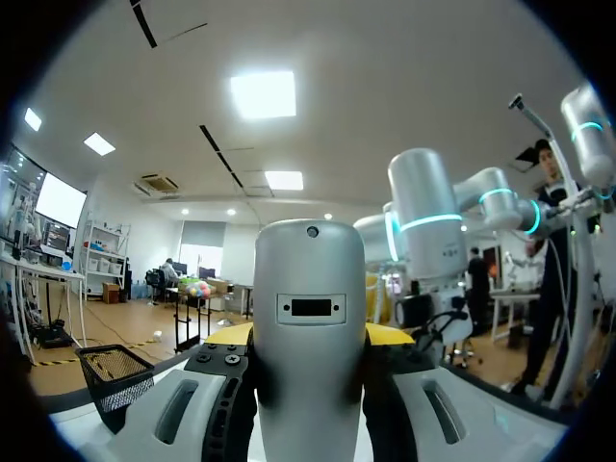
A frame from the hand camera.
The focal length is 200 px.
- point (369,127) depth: 2.03 metres
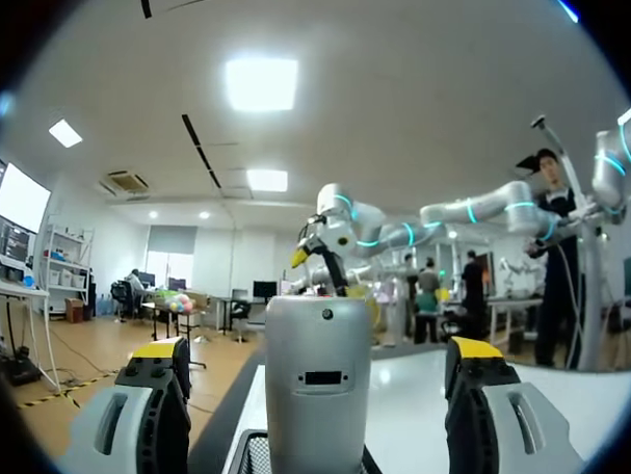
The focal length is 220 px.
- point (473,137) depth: 1.95 metres
